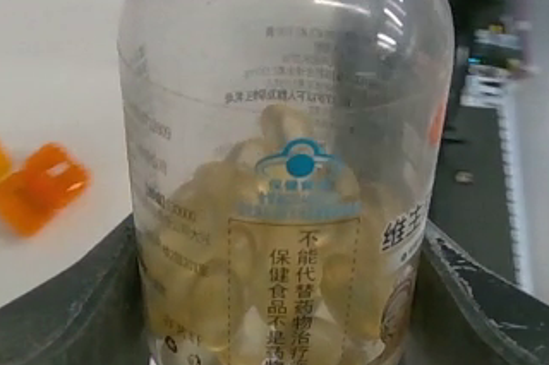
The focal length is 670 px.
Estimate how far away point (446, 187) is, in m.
0.533
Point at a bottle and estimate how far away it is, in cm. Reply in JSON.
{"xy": [289, 33], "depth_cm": 8.5}
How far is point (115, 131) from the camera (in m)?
0.495
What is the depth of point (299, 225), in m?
0.096
